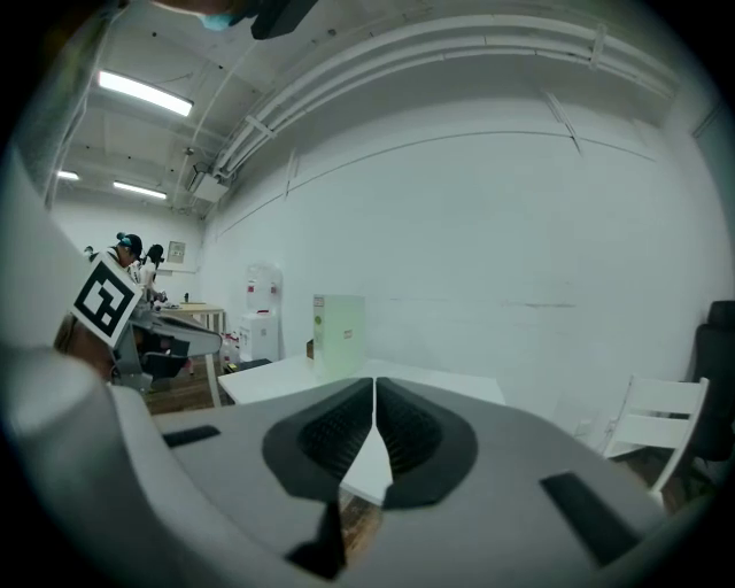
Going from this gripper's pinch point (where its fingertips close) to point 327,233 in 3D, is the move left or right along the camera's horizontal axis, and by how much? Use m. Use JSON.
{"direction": "left", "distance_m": 0.331}

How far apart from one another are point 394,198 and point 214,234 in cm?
421.3

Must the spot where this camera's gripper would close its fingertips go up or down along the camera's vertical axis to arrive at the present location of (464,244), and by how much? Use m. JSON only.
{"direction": "up", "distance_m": 0.312}

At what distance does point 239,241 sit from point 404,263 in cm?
250.7

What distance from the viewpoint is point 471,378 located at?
624 mm

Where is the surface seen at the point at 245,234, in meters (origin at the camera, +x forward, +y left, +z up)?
(2.065, 1.771, 0.811)

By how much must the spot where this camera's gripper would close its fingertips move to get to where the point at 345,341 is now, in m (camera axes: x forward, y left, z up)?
(0.522, 0.090, -0.131)

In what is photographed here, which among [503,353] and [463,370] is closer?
[503,353]

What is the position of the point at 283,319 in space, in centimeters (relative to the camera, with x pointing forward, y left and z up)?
(153.5, 83.5, -26.1)

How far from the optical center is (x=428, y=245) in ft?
3.070

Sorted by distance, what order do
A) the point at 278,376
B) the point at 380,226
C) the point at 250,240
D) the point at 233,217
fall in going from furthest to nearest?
the point at 233,217, the point at 250,240, the point at 380,226, the point at 278,376

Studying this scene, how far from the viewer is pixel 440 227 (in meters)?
0.906

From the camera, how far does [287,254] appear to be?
60.46 inches

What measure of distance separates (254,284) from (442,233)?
1543mm

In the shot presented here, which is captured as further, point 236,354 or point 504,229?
point 236,354

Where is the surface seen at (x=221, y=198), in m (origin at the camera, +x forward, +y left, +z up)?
(2.948, 3.440, 2.167)

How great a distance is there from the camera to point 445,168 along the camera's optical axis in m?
0.888

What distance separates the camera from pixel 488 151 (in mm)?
755

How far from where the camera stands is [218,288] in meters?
2.558

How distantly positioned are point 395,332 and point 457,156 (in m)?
1.163

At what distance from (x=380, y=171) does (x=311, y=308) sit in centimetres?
116.1

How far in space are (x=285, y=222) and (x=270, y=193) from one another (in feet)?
2.228

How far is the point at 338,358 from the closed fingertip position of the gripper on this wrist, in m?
0.544

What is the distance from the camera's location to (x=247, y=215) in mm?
2086

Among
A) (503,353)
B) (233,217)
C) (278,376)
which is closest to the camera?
(278,376)

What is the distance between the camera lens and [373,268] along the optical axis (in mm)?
1097

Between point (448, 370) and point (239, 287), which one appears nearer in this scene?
point (448, 370)
